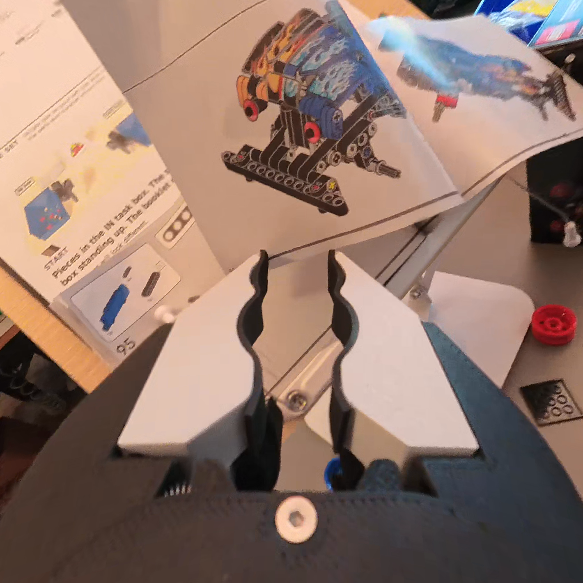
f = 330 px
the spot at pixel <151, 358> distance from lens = 3.3 inches
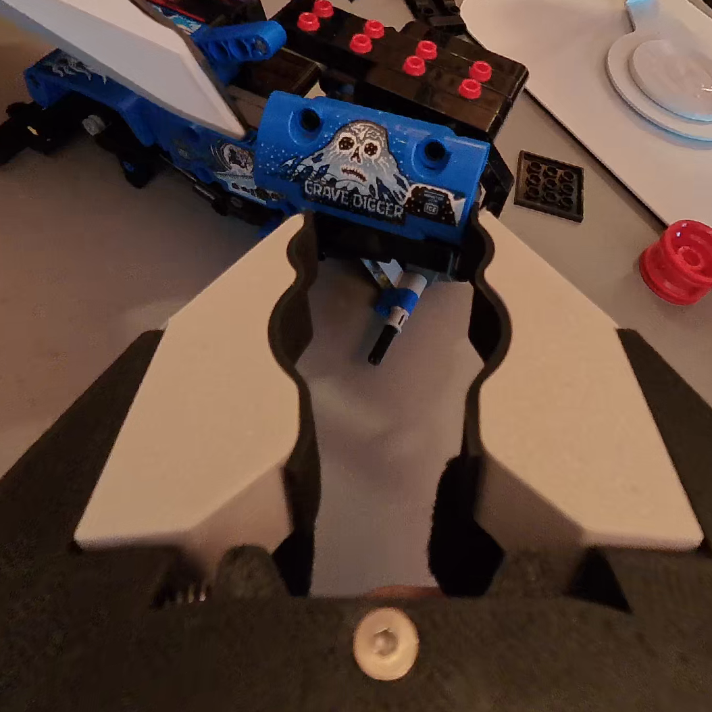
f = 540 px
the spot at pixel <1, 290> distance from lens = 7.5 inches
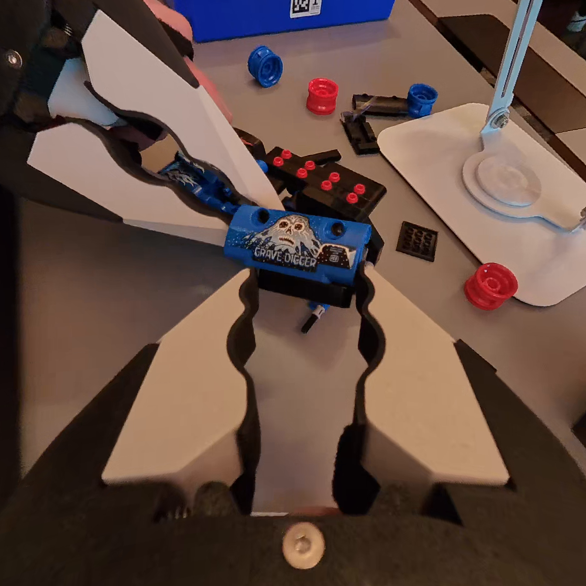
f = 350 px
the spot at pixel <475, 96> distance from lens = 16.0 inches
